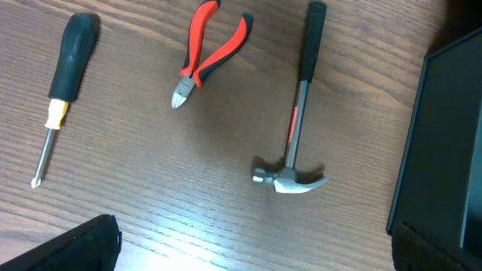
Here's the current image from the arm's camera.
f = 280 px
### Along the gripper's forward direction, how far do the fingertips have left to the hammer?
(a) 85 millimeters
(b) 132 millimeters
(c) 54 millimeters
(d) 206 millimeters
b

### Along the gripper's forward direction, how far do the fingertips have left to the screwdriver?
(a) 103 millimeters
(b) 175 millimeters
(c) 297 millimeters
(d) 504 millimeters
b

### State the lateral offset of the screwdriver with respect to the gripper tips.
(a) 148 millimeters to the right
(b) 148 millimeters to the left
b

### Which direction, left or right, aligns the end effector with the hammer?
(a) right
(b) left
a

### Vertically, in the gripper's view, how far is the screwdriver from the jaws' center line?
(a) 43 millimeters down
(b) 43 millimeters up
b

